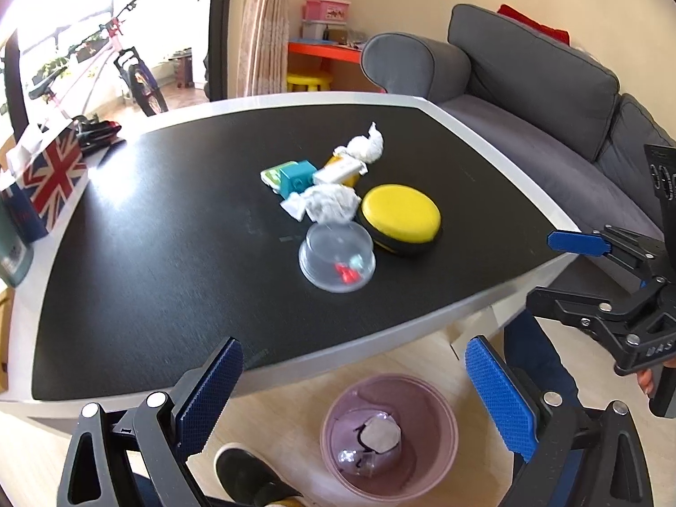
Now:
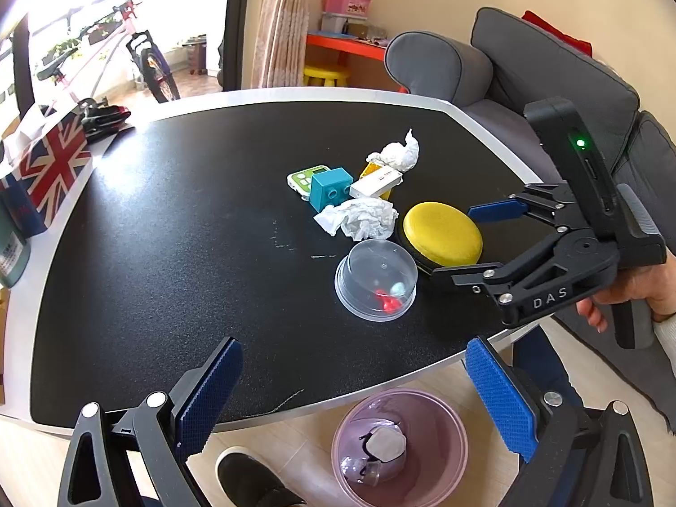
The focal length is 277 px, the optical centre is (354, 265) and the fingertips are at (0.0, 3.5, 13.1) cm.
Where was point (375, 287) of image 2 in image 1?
[335, 261]
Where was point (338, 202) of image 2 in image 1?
[302, 190]
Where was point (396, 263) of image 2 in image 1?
[353, 239]
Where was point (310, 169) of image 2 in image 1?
[281, 165]
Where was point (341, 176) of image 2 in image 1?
[306, 168]
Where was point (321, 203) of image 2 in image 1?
[288, 193]
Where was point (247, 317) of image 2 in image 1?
[222, 292]
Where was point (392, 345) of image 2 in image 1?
[351, 311]
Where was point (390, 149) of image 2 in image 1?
[356, 142]
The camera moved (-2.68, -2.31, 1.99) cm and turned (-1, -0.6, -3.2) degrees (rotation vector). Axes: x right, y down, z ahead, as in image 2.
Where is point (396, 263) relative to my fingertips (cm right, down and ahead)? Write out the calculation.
Same point in image 1: (353, 239)
Lens distortion: small
Without the rotation = (353, 239) rotated by (1, 0.6, 3.2) degrees = (357, 234)
Disparity in x = 357 − 396 = -39 px
Pixels from centre = 357 − 354 = 3 px
Depth = (focal length × move right − pixels from centre × move ahead) / disparity = (277 × (-2.68) − 3 × 1.99) / (-39) = (-742.36 − 5.97) / (-39) = -748.33 / (-39) = 19.2 cm
Right of the camera = (x − centre x) × depth / focal length = (396 − 354) × 19.2 / 277 = 2.9 cm
Down from the camera = (y − centre y) × depth / focal length = (263 − 265) × 19.2 / 277 = -0.1 cm
Offset = (right, down, depth) − fingertips = (2.9, -0.1, 19.2) − (0.0, 3.5, 13.1) = (2.9, -3.6, 6.1) cm
If I closed now, would that point be between the fingertips? no
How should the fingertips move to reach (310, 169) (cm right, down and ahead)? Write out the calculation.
Same point in image 1: (281, 165)
Lens distortion: too large to triangulate
Estimated depth ≈ 26.8 cm
Right of the camera ≈ -4.5 cm
Down from the camera ≈ -9.9 cm
Offset = (right, down, depth) − fingertips = (-4.5, -9.9, 26.8) − (0.0, 3.5, 13.1) = (-4.5, -13.4, 13.7) cm
If I closed now, would that point be between the fingertips? no
